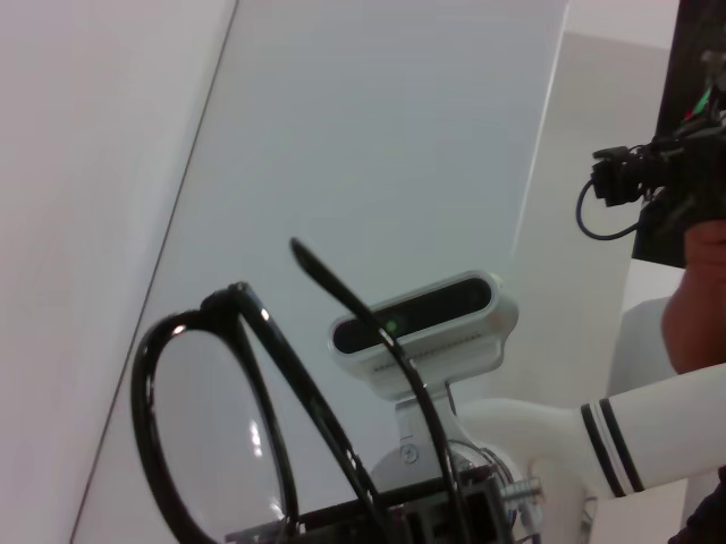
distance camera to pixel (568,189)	1.98m
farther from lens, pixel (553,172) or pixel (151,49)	pixel (553,172)
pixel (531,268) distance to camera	1.94m
